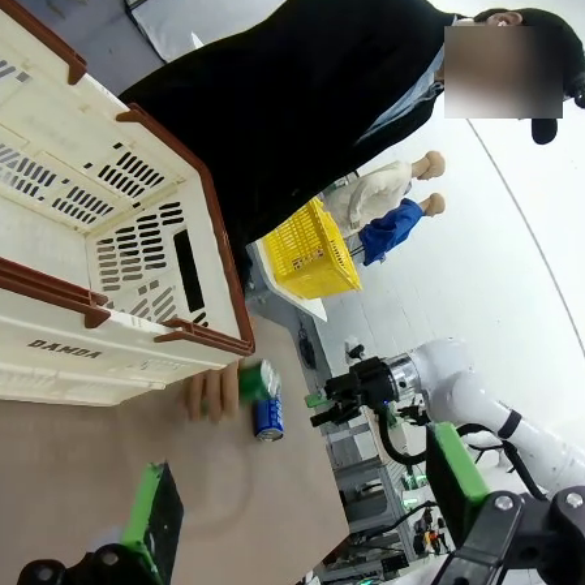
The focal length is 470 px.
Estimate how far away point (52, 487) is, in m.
0.414
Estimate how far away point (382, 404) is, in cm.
89.3
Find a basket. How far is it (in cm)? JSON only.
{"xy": [3, 194], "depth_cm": 48.1}
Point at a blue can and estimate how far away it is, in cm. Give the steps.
Location: (269, 425)
Edge pixels: (269, 398), (269, 441)
Apparent size = 441 − 398 = 43 px
True size ≈ 8.6 cm
Distance = focal length × true size ÷ apparent size = 470 × 8.6 ÷ 43 = 94.0 cm
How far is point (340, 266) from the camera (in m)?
1.384
